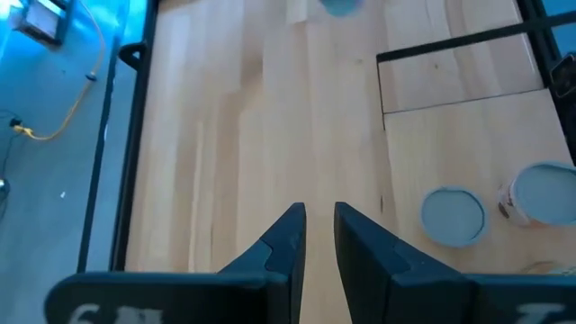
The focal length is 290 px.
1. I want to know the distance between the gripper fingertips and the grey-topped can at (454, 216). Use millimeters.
262 millimeters
